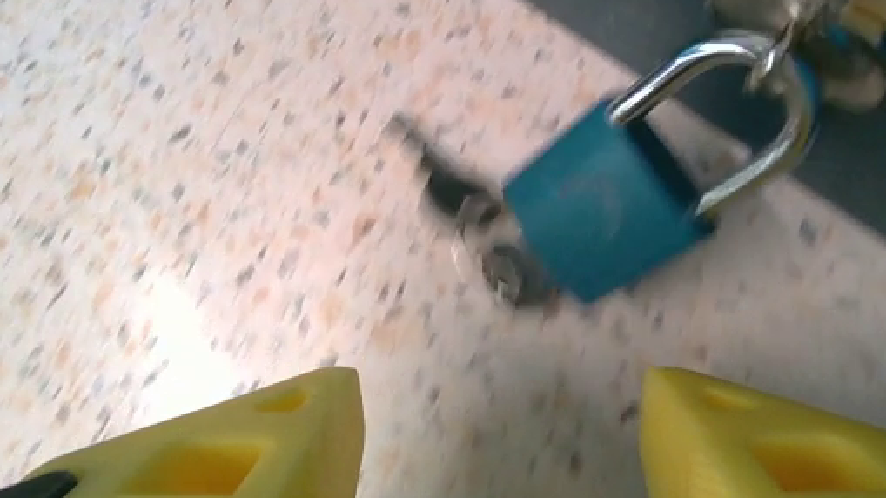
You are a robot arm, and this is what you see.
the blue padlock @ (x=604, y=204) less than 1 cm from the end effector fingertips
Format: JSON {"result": false}
